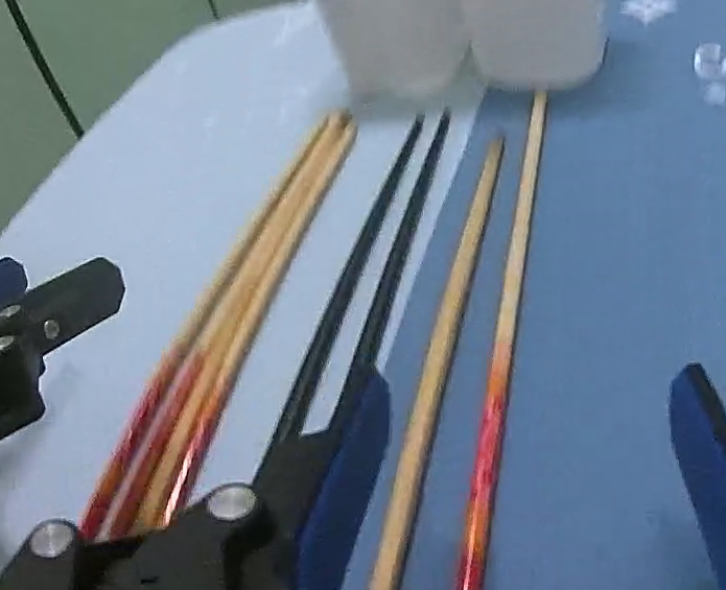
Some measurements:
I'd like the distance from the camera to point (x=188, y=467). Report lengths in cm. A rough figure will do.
21cm or so.

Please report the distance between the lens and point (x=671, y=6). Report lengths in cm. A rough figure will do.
Roughly 30cm.

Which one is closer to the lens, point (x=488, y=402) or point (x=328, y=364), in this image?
It's point (x=488, y=402).

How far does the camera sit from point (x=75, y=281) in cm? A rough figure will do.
The depth is 19cm.

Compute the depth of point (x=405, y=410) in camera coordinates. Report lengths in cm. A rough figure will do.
Depth: 19cm.

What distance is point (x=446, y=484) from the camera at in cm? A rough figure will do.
17cm.

